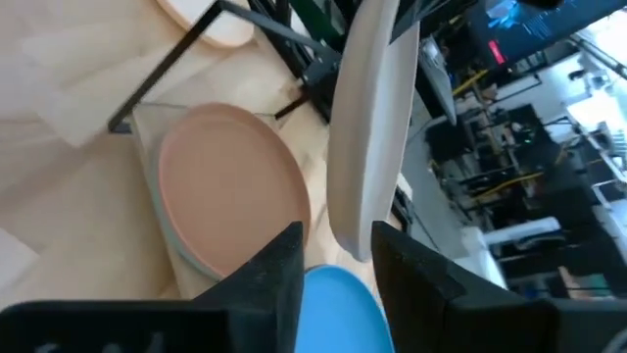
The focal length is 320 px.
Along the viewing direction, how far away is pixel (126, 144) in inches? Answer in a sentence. In this image, the depth of pixel (126, 144) is roughly 11.8 inches.
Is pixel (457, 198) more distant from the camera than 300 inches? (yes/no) No
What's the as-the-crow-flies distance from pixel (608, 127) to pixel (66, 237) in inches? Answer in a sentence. Pixel (608, 127) and pixel (66, 237) sit about 198.5 inches from each other.
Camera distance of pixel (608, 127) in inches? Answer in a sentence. The depth of pixel (608, 127) is 144.3 inches.
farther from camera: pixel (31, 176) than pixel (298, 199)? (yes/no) No
